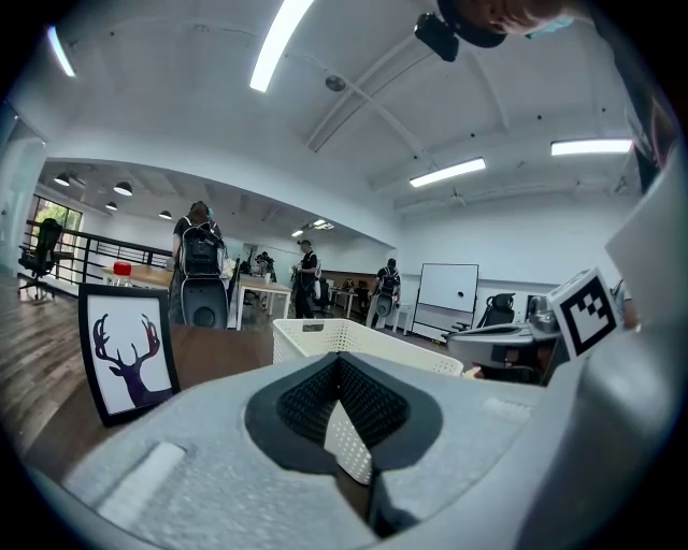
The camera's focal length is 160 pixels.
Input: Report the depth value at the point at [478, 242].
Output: The point at [478, 242] has a depth from the camera of 261.5 cm.
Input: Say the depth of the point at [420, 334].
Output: The camera sees the point at [420, 334] at a depth of 330.9 cm.
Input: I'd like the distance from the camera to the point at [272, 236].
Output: From where the picture was taken, the point at [272, 236] is about 509.2 cm away.
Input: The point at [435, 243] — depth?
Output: Seen from the camera, the point at [435, 243] lies at a depth of 335.2 cm.
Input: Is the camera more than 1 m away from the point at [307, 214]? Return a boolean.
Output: true
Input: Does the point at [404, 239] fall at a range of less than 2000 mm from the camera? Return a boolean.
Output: false
